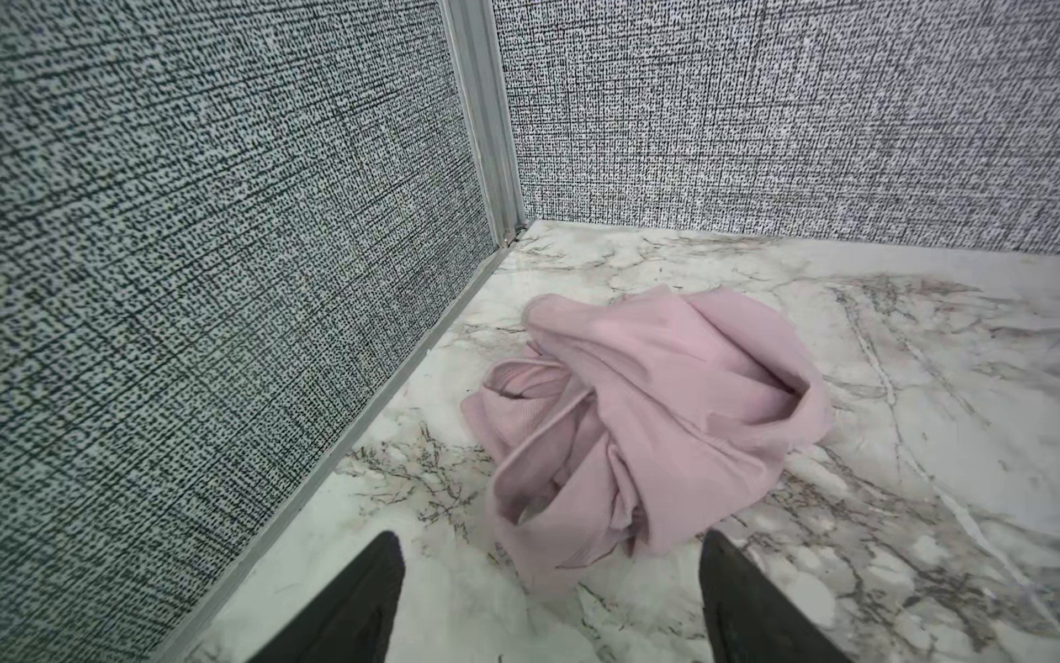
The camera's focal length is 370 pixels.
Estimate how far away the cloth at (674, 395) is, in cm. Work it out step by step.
True span ≈ 17.3 cm
Edge pixels: (495, 466), (803, 345)
Apparent span = √((803 − 495)² + (466 − 345)²) = 331 px
Depth = focal length × true span / apparent span = 370 × 17.3 / 331 = 19.3 cm
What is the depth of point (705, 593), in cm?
7.1
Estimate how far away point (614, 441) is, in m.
0.193
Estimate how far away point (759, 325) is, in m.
0.208
